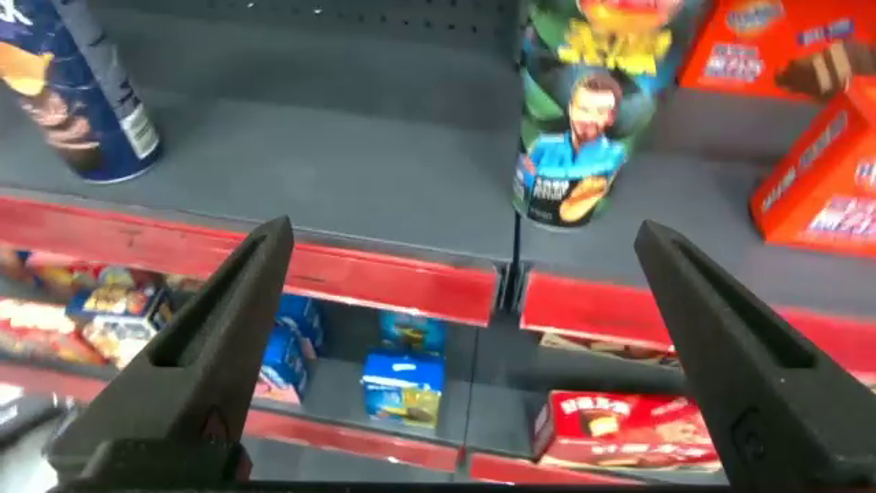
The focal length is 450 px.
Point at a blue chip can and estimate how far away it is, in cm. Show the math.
Position in the image: (62, 70)
Opposite edges: (28, 113), (116, 58)
Span in pixels = sqrt((116 - 28)^2 + (113 - 58)^2) = 104 px
Physical span: about 6.3 cm
Distance = focal length * physical span / span in pixels = 450 * 6.3 / 104 = 27.3 cm
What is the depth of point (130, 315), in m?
0.524
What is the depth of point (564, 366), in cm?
63.7
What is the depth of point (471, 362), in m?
0.642
